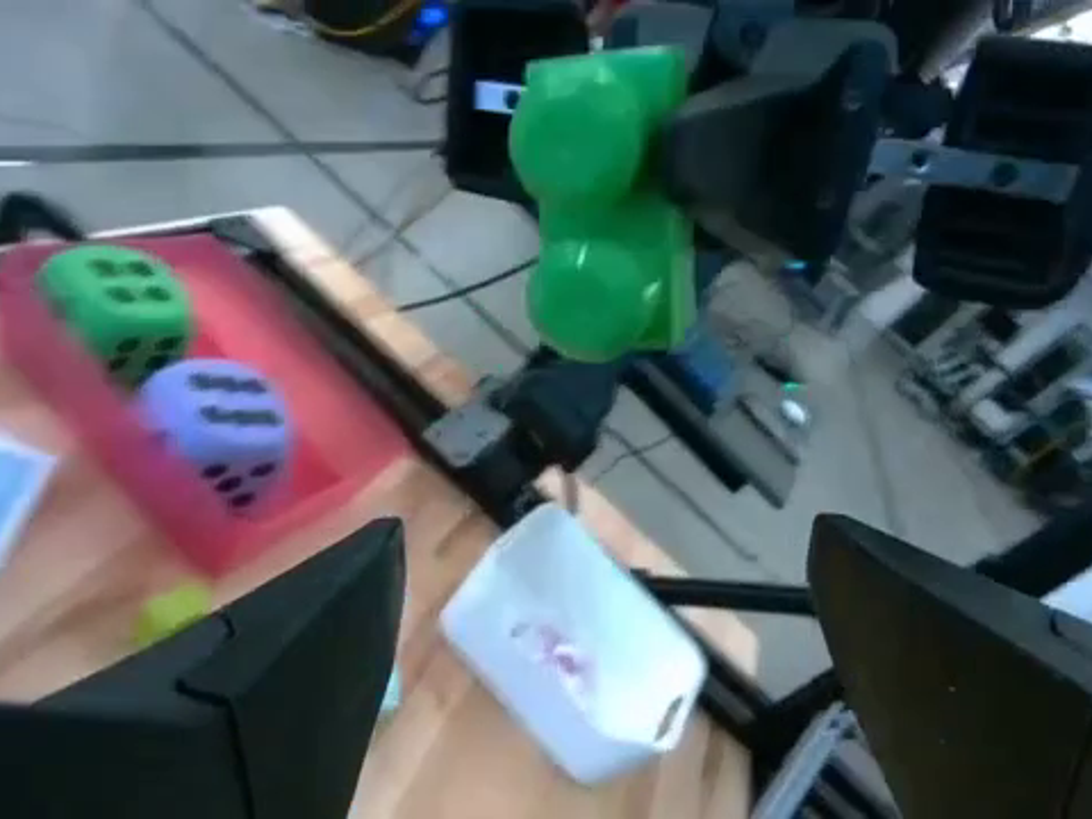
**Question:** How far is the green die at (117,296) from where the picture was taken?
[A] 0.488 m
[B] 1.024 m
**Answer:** A

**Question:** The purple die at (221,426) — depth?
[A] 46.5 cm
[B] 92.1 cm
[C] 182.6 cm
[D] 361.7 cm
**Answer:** A

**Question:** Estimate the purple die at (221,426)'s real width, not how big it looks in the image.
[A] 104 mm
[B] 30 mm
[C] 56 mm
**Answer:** A

